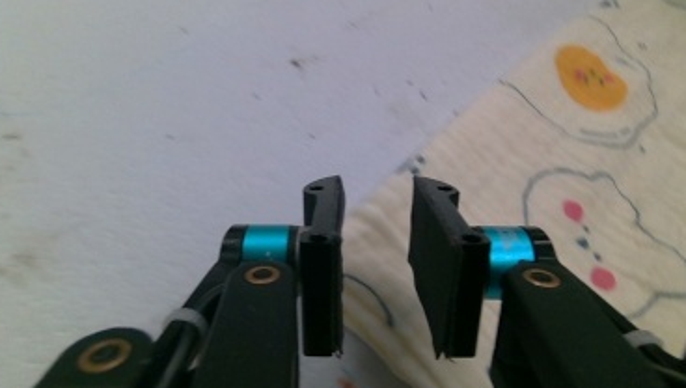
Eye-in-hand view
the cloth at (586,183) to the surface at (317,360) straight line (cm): 12.5
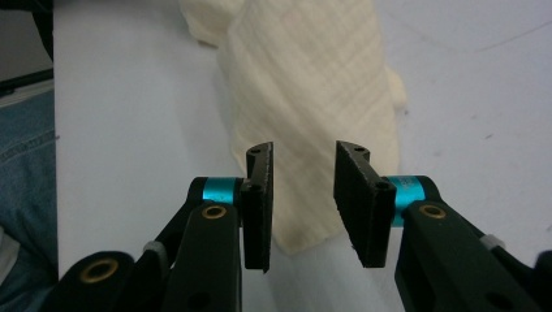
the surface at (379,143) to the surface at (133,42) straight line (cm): 21.0
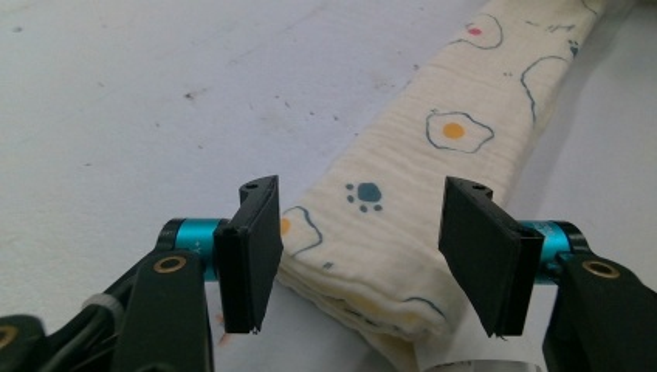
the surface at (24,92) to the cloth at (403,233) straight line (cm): 23.6
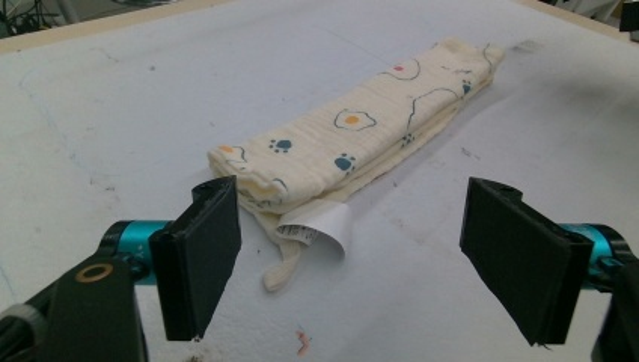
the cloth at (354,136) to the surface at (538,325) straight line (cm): 16.7
